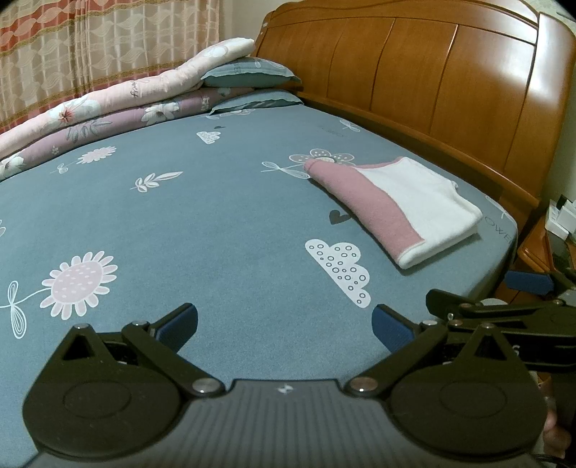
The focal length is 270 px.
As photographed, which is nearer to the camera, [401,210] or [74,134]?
[401,210]

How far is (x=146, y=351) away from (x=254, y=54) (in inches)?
74.13

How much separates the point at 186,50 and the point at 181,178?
85.20 inches

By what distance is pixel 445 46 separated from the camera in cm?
51.8

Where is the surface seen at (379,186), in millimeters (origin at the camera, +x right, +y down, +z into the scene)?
(158, -95, 423)

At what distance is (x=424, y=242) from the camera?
1.154ft

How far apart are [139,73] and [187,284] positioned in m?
2.395

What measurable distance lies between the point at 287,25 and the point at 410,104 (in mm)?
995

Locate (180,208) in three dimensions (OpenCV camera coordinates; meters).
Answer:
(-0.191, -0.063, 0.460)

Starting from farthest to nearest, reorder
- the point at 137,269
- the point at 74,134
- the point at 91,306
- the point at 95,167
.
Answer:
the point at 74,134
the point at 95,167
the point at 137,269
the point at 91,306

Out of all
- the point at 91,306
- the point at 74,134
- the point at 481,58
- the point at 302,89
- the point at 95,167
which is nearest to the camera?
the point at 91,306

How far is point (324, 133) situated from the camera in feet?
2.645

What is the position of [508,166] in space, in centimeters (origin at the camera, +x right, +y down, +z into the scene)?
(55.2, -19.0, 47.3)

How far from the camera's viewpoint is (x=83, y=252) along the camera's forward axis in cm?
36.1

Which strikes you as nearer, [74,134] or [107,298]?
[107,298]

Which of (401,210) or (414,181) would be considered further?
(414,181)

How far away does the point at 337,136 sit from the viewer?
79.1 cm

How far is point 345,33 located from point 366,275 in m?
1.021

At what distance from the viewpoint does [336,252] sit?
1.265 feet

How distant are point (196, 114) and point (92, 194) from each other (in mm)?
691

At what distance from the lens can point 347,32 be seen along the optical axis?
81.8 cm

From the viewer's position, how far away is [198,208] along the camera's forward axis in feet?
1.508

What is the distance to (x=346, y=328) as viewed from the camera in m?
0.293
